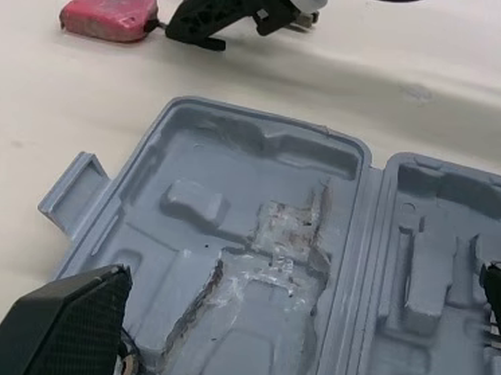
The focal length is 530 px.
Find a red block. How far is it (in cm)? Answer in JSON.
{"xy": [114, 11], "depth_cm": 37.2}
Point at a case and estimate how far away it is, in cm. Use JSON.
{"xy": [309, 313], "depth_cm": 24.1}
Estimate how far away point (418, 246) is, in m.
0.26
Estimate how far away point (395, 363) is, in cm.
22.3
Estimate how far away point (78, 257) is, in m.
0.23
